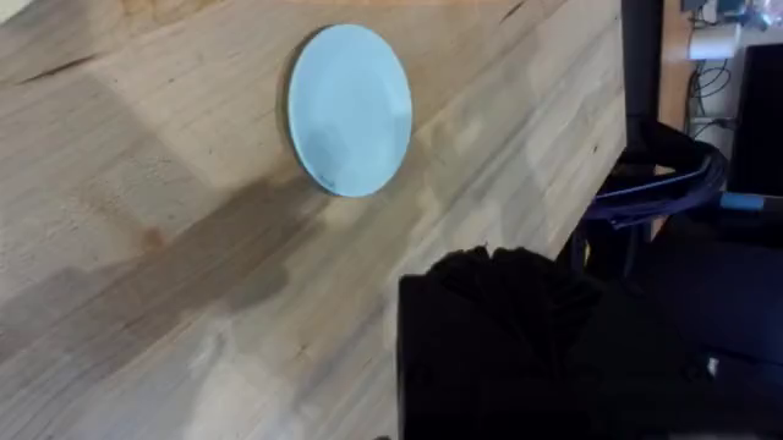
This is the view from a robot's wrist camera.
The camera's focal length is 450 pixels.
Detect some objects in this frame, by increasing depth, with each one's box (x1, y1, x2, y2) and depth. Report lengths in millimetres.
white round plate: [288, 24, 412, 197]; 302 mm
black monitor: [728, 44, 783, 197]; 1909 mm

